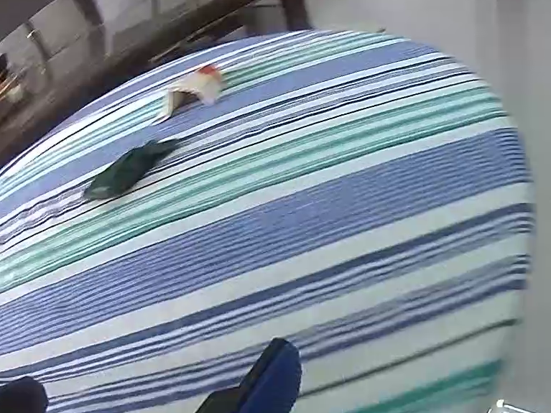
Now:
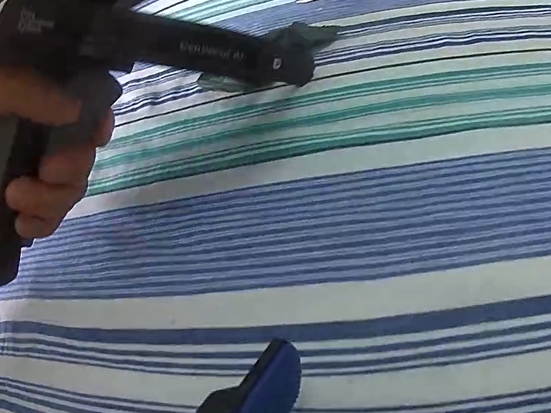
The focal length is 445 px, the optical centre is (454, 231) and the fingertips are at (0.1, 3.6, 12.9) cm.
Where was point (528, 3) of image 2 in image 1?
[315, 89]
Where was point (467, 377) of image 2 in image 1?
[220, 344]
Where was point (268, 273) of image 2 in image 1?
[118, 308]
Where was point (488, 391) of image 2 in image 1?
[229, 350]
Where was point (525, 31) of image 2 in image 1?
[307, 112]
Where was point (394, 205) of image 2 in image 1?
[194, 250]
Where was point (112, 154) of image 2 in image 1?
[29, 256]
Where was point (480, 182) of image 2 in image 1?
[246, 225]
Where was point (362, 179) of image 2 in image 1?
[181, 238]
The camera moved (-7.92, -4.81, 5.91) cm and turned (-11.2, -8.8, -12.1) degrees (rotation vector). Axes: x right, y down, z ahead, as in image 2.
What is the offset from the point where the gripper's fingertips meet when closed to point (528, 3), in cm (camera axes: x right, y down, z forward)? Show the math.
Match in image 1: (315, 89)
Lens distortion: too large to triangulate
Estimated depth ≈ 26.1 cm
Right of the camera ≈ 4.8 cm
Down from the camera ≈ -15.0 cm
From the fingertips = (right, down, depth) - fingertips = (4.8, -15.0, 26.1) - (0.1, 3.6, 12.9) = (4.7, -18.6, 13.2) cm
Would the fingertips close on that exact spot? no
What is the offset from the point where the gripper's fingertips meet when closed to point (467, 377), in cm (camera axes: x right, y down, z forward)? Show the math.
Match in image 1: (220, 344)
Lens distortion: too large to triangulate
Estimated depth ≈ 12.5 cm
Right of the camera ≈ 0.4 cm
Down from the camera ≈ 4.3 cm
From the fingertips = (right, down, depth) - fingertips = (0.4, 4.3, 12.5) - (0.1, 3.6, 12.9) = (0.3, 0.7, -0.4) cm
Would the fingertips close on that exact spot? yes
